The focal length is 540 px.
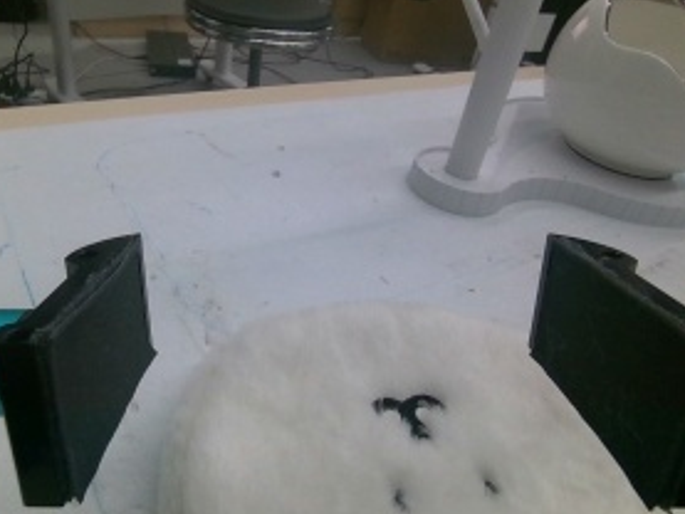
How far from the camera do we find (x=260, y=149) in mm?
332

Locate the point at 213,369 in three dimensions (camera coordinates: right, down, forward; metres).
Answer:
(-0.044, 0.038, 0.179)

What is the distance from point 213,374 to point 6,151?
199 millimetres

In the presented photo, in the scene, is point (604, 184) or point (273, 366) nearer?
point (273, 366)

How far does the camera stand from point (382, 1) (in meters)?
2.571

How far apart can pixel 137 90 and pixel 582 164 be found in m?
1.819

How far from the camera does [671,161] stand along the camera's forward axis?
347 mm

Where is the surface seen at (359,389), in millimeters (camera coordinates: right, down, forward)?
(5, 43, 177)

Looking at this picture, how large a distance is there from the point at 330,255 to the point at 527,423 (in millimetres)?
118

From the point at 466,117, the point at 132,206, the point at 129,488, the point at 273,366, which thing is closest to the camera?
the point at 129,488

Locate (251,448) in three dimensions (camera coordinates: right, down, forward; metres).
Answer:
(-0.026, 0.055, 0.152)

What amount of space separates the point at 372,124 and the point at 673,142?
7.33 inches

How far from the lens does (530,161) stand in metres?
0.360

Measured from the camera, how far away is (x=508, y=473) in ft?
0.533

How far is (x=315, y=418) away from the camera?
0.164 m

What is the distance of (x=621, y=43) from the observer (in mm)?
343

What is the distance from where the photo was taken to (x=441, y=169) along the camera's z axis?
0.328 metres

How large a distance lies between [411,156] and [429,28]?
97.31 inches

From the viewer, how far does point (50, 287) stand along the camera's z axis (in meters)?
0.207

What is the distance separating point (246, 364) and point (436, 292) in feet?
0.355

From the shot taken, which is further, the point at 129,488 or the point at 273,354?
the point at 273,354

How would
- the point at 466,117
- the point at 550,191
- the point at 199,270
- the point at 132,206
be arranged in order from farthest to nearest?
1. the point at 550,191
2. the point at 466,117
3. the point at 132,206
4. the point at 199,270

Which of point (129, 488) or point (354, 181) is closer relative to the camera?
point (129, 488)
